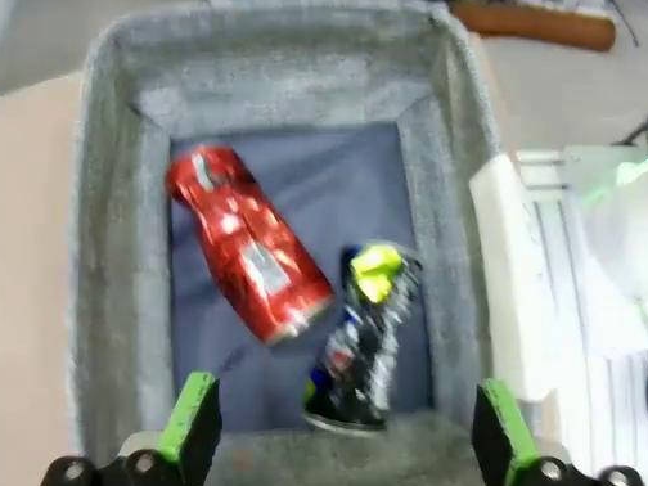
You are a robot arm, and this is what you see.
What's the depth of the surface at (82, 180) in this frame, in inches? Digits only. 8.3
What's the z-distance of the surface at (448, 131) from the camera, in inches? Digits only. 11.6
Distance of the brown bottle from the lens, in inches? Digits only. not in the image
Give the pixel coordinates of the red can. (246, 243)
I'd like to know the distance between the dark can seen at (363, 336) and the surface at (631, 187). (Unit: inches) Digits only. 13.4
